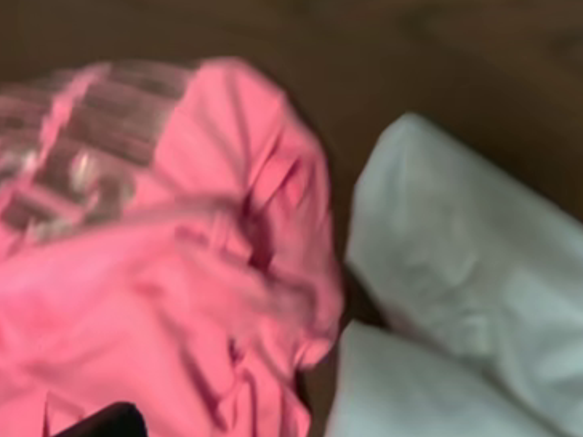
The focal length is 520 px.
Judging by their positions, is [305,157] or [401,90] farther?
[401,90]

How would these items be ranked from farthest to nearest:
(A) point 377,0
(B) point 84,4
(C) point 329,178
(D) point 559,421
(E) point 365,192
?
1. (B) point 84,4
2. (A) point 377,0
3. (C) point 329,178
4. (E) point 365,192
5. (D) point 559,421

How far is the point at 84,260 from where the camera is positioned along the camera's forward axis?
11.74 inches

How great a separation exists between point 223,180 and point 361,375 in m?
0.14

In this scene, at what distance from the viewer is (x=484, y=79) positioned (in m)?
0.36

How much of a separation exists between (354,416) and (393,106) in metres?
0.21

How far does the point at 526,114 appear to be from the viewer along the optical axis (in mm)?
340

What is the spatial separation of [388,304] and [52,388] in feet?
0.60

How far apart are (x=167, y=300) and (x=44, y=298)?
0.08 meters

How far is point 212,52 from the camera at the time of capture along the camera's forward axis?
39.7cm

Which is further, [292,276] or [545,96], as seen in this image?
[545,96]

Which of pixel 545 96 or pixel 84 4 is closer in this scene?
pixel 545 96

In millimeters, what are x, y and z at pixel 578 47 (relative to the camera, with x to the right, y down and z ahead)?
(210, -127, 356)

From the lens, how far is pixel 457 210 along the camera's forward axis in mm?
299

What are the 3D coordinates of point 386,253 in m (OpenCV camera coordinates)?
(0.057, 0.021, 0.305)

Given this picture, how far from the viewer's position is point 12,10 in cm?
43.7

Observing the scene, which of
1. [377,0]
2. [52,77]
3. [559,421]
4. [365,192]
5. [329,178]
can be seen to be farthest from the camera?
[377,0]

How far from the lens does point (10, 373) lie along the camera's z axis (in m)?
0.30

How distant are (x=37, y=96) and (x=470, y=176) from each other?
27.1 cm

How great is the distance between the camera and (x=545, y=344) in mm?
271

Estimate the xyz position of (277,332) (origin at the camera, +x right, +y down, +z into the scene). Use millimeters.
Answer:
(-6, 57, 263)

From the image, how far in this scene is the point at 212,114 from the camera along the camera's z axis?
1.075ft

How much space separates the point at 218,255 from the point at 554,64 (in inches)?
10.68
